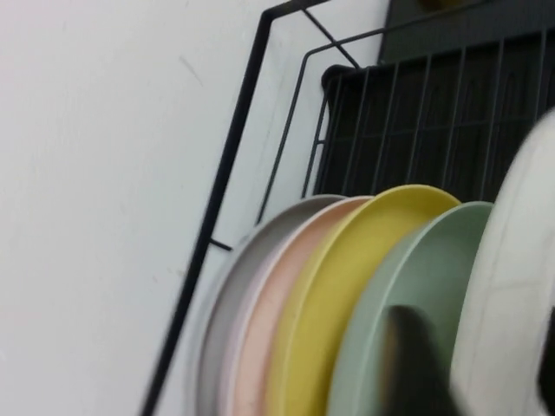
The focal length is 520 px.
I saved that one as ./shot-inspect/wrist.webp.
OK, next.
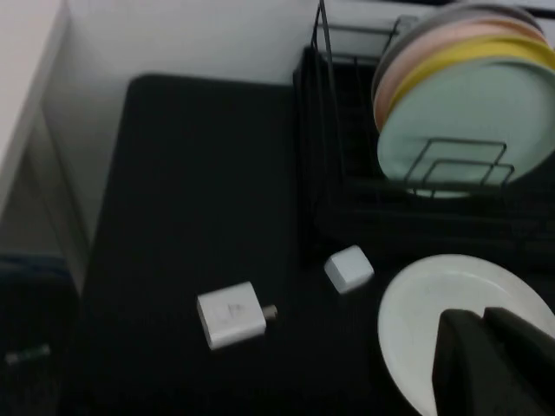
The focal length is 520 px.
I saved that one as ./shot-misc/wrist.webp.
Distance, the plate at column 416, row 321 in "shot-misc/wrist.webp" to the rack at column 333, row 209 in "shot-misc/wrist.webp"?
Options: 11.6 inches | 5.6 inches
5.6 inches
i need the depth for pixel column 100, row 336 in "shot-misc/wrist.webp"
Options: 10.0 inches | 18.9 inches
18.9 inches
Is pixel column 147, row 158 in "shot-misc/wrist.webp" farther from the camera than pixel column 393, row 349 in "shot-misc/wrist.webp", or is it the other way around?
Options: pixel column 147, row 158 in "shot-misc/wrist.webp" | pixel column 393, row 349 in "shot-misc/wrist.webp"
pixel column 147, row 158 in "shot-misc/wrist.webp"
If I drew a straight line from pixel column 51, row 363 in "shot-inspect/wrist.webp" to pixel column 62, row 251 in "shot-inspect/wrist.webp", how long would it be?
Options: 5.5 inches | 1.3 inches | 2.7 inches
2.7 inches
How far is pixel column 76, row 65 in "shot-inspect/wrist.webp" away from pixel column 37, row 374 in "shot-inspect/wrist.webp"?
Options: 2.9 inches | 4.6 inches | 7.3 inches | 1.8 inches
7.3 inches
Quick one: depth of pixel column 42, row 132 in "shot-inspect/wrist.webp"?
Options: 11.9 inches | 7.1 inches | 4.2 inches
11.9 inches
